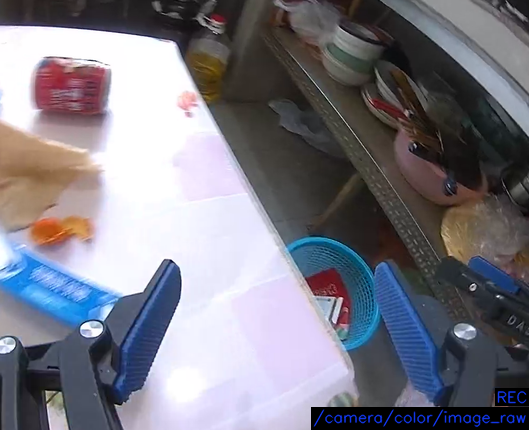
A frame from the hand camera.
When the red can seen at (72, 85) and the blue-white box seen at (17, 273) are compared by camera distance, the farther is the red can.
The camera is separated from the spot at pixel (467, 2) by 35 cm.
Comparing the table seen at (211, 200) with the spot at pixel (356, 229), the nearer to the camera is the table seen at (211, 200).
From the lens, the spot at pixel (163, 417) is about 20 cm away.
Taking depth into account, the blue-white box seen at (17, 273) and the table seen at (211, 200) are 21 cm apart.
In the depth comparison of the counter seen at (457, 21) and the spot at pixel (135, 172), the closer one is the spot at pixel (135, 172).
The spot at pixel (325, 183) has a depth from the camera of 116 cm.
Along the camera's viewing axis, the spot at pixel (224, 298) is 28 cm out.
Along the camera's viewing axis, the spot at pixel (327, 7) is 87 cm out.
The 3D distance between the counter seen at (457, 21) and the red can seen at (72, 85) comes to 55 cm.
